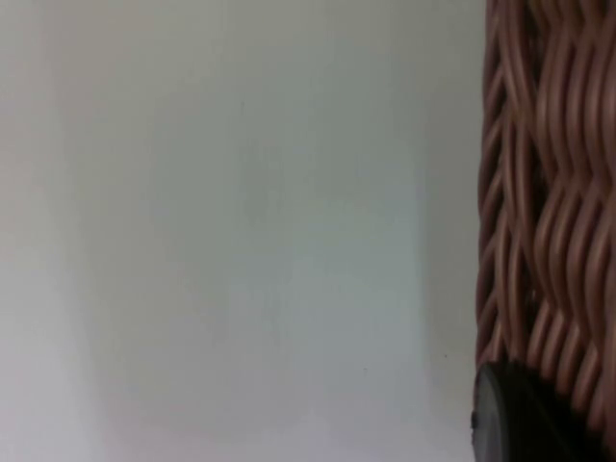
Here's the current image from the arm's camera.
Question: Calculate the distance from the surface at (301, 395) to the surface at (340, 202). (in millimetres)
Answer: 83 mm

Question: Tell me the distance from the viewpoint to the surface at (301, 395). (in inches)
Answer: 9.9 in

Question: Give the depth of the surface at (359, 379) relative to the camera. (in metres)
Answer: 0.260 m

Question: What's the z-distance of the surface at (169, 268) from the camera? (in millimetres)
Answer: 222 mm

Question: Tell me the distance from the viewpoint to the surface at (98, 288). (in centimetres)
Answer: 21.5 cm

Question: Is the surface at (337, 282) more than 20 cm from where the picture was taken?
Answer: yes

